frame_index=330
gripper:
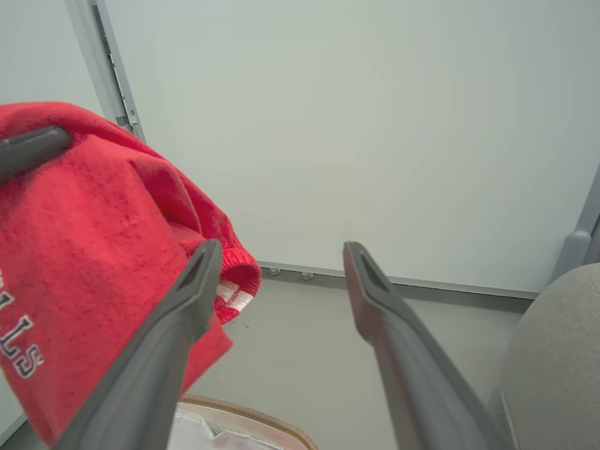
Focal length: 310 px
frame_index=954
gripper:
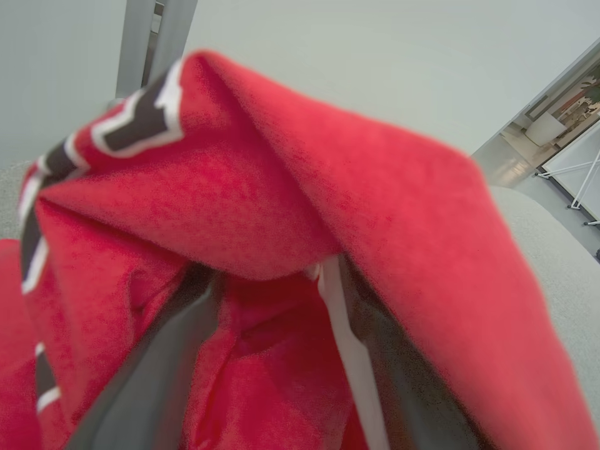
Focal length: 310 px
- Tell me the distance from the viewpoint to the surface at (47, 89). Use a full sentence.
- The surface at (47, 89) has a depth from the camera of 0.377 m.
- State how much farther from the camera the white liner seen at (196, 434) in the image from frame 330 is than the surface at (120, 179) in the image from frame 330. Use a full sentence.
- Behind the surface at (120, 179) in the image from frame 330, at a greater camera distance, sits the white liner seen at (196, 434) in the image from frame 330, by 0.320 m.
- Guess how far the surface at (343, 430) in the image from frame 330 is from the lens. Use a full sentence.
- The range from the camera to the surface at (343, 430) in the image from frame 330 is 0.535 m.
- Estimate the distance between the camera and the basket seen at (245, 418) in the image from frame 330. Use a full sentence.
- The range from the camera to the basket seen at (245, 418) in the image from frame 330 is 0.421 m.
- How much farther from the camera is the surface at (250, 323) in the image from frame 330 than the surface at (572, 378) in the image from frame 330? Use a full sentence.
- Measured from the camera, the surface at (250, 323) in the image from frame 330 sits behind the surface at (572, 378) in the image from frame 330 by 0.440 m.
